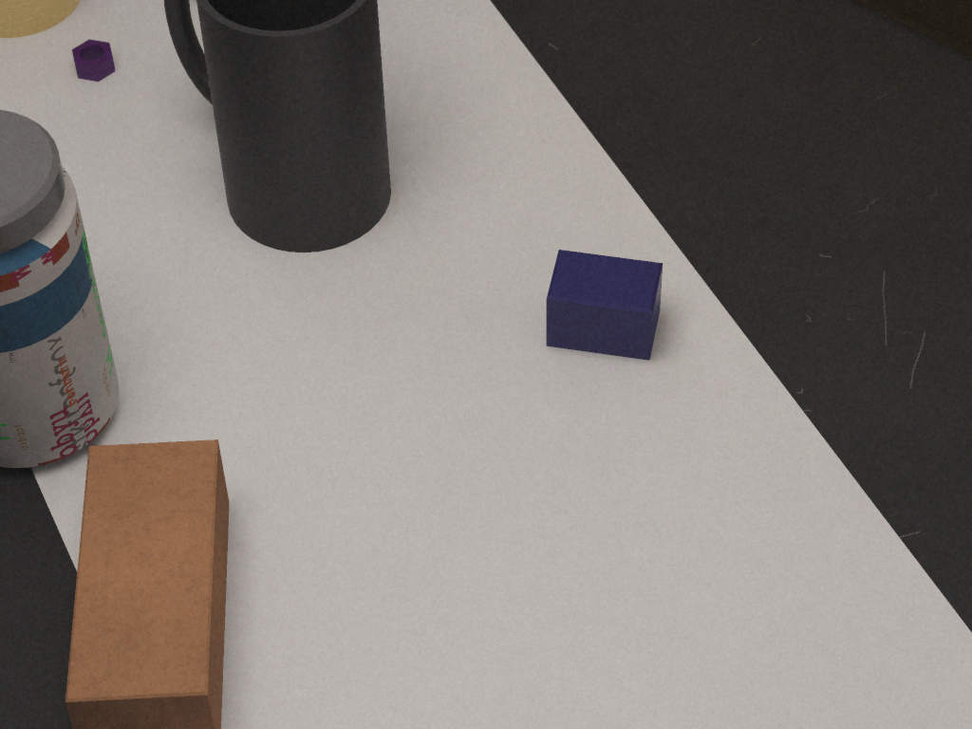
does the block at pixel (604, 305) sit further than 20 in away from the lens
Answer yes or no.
yes

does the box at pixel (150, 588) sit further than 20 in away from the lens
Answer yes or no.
yes

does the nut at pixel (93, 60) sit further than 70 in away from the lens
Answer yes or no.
no

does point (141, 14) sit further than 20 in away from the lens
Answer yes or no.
yes

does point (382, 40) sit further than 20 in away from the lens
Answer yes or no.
yes

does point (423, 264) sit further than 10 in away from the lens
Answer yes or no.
yes

